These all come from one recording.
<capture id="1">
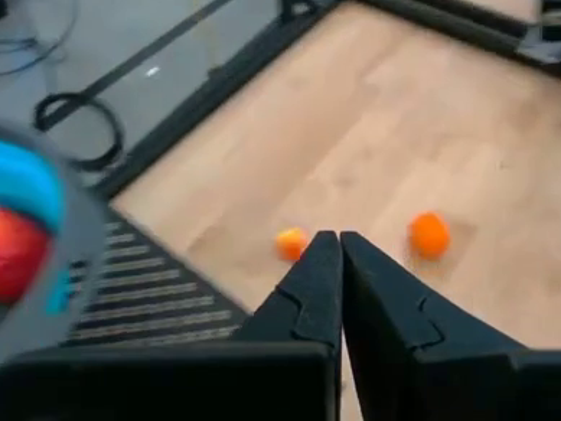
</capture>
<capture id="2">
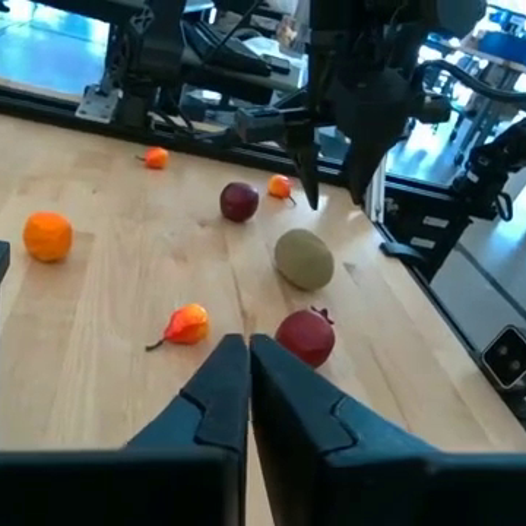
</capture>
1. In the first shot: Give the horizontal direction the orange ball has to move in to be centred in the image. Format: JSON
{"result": "left"}
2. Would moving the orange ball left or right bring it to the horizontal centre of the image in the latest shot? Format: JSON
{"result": "right"}
